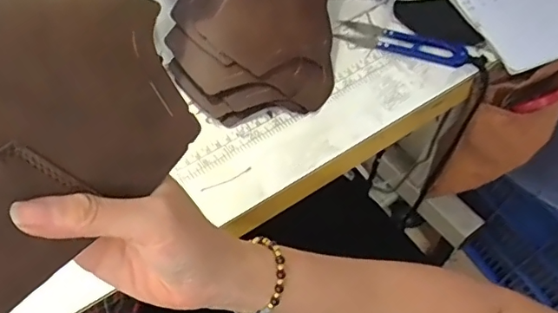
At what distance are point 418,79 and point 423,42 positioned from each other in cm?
4.0

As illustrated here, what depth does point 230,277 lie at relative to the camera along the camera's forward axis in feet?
0.868

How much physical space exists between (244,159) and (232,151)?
1.3cm

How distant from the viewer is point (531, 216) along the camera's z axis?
99.9 centimetres

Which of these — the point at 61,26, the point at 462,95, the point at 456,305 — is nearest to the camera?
the point at 61,26

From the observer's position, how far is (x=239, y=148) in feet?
1.414

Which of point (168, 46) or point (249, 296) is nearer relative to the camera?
point (249, 296)

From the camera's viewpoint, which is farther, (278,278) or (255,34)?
(255,34)

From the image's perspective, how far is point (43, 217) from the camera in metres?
0.208

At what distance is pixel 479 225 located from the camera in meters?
1.061

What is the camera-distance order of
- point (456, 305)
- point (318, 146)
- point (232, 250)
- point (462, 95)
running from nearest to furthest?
point (232, 250)
point (456, 305)
point (318, 146)
point (462, 95)

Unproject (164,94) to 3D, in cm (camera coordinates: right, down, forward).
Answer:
(-5.5, -2.9, 24.7)

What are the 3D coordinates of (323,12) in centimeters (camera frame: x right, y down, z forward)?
(3.8, -13.0, 49.2)

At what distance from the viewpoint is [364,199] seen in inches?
25.46

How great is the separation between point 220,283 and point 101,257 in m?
0.063

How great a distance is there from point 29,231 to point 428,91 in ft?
1.179

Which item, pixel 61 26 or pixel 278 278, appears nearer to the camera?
pixel 61 26

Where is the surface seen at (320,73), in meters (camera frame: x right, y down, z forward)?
(0.035, -0.072, 0.468)

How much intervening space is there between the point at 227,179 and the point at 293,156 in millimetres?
58

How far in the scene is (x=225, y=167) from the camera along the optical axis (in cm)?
41.7

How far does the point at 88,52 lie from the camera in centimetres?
23.7

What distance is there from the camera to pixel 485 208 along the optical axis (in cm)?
104.1

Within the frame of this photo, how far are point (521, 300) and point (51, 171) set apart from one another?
31.0 cm
